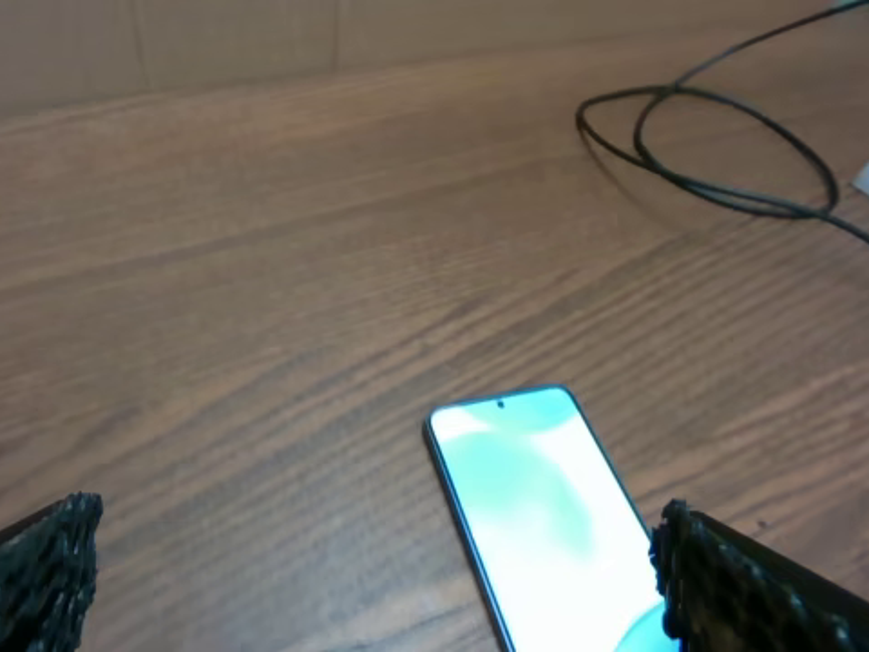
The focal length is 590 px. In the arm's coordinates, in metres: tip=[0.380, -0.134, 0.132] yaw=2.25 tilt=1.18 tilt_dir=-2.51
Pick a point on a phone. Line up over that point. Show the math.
Phone: at (553, 531)
Spot straight below the gripper: below the image
Gap right in the image ≈ 0.083 m
Gap up in the image ≈ 0.057 m
Image right, in the arm's axes = (cos(yaw), sin(yaw)) = (cos(2.25), sin(2.25)) = (-0.628, 0.778)
Image up, in the arm's axes = (-sin(yaw), cos(yaw)) = (-0.778, -0.628)
Move = gap right × image right + gap up × image up = 0.083 × (-0.628, 0.778) + 0.057 × (-0.778, -0.628) = (-0.096, 0.029) m
New position = tip + move = (0.380, -0.134) + (-0.096, 0.029) = (0.284, -0.105) m
Length of the move = √((-0.096)² + 0.029²) = 0.100 m
Lined up before moving (within 0.02 m)? 0.100 ≥ 0.02, so no
